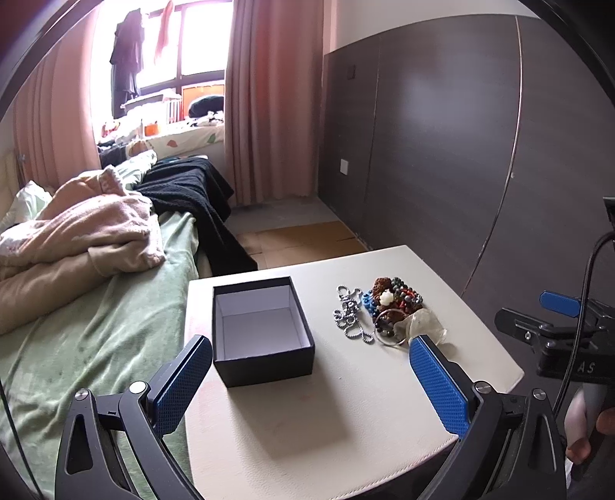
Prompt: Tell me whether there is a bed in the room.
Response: Yes, there is a bed on the left side of the room.

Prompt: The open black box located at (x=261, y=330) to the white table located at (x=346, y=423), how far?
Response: approx. 6.2 in

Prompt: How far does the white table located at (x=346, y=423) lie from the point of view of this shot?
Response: approx. 7.9 in

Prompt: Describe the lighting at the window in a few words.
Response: Very bright, overexposed daylight.

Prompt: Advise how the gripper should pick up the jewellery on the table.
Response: Grip one piece gently at a time and lift slowly, so the pieces don't tangle or scatter.

